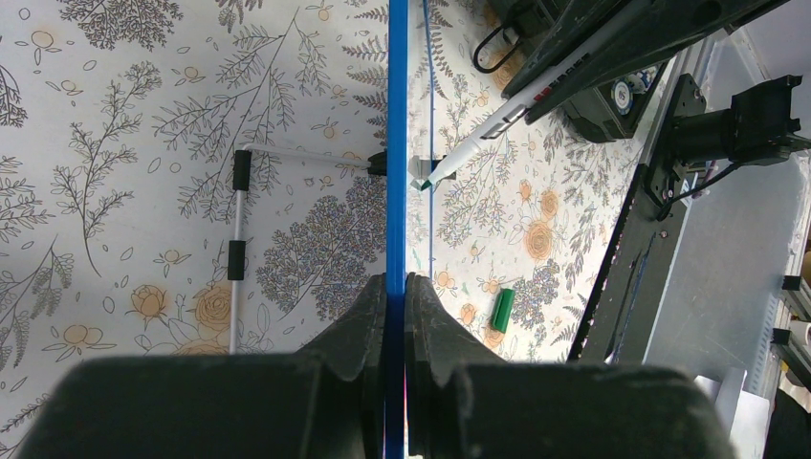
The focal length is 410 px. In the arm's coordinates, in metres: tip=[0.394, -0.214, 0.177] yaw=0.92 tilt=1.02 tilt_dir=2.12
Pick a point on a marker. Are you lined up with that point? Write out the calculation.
Marker: at (511, 112)
Spot straight below the gripper: (285, 268)
Gap right in the image ≈ 0.061 m
Gap up in the image ≈ 0.077 m
Image right, in the arm's axes = (cos(yaw), sin(yaw)) = (cos(0.92), sin(0.92)) = (0.606, 0.796)
Image up, in the arm's axes = (-sin(yaw), cos(yaw)) = (-0.796, 0.606)
Move = gap right × image right + gap up × image up = 0.061 × (0.606, 0.796) + 0.077 × (-0.796, 0.606) = (-0.024, 0.095) m
New position = tip + move = (0.394, -0.214) + (-0.024, 0.095) = (0.370, -0.119) m
Distance to move = √((-0.024)² + 0.095²) = 0.098 m
Lined up (within 0.02 m)? 0.098 ≥ 0.02, so no
